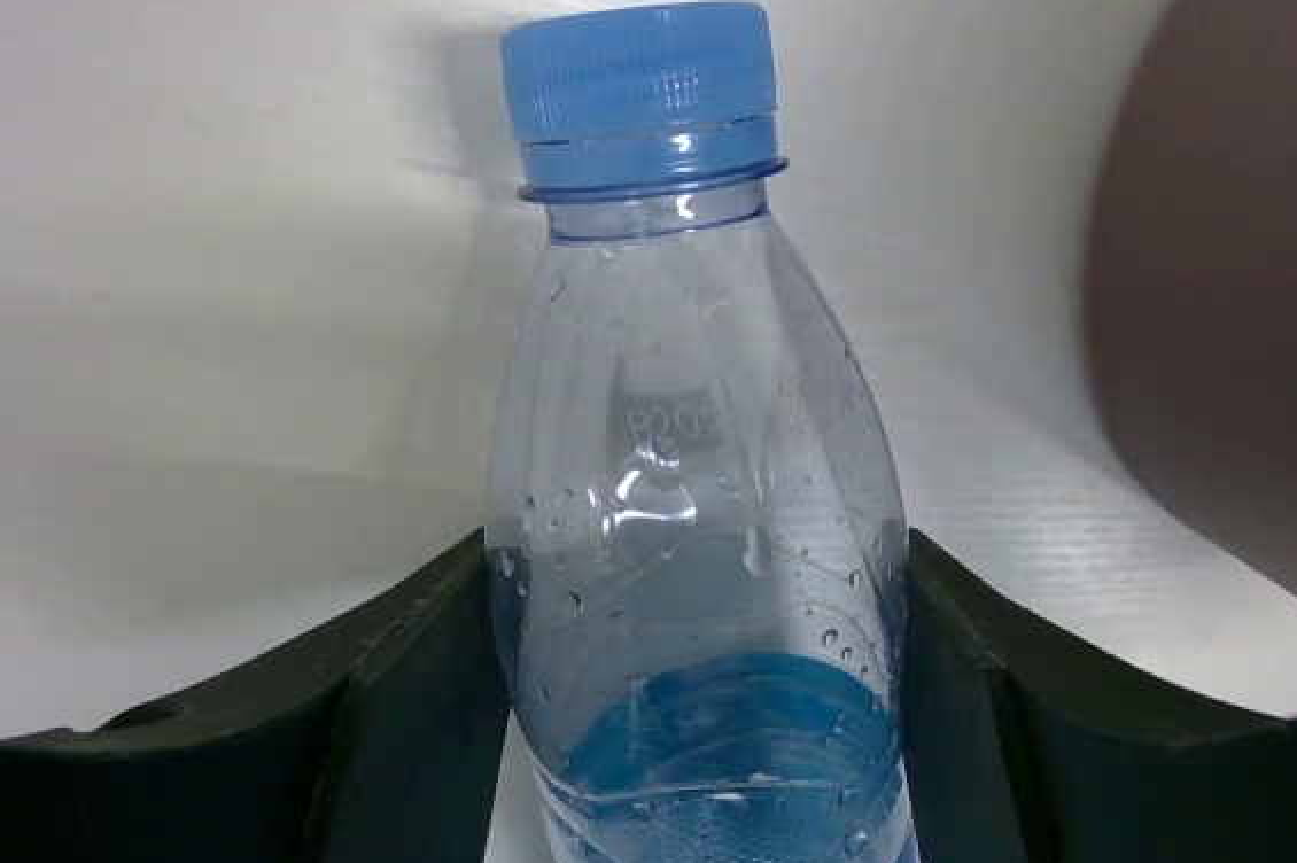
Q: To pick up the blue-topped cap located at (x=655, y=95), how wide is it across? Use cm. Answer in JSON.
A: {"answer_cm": 1.9}
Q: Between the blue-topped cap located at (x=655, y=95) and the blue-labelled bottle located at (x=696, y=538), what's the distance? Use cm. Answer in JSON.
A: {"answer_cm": 5.0}
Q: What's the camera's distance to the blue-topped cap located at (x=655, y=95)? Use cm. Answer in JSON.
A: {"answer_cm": 9.9}
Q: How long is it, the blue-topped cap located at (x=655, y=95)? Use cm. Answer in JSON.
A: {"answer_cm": 3.2}
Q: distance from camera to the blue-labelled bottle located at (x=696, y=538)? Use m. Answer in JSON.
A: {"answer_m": 0.103}
